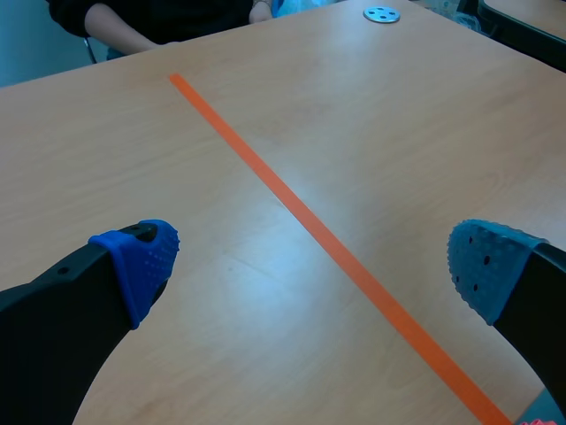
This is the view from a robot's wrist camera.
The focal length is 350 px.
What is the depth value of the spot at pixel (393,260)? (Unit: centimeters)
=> about 35.0 cm
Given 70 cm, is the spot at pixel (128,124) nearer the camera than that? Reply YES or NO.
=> YES
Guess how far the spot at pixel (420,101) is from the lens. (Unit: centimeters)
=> about 52.3 cm
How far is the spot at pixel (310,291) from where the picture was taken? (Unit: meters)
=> about 0.324 m
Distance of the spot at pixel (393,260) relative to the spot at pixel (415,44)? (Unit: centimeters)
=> about 47.6 cm
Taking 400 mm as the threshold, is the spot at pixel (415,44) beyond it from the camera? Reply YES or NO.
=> YES
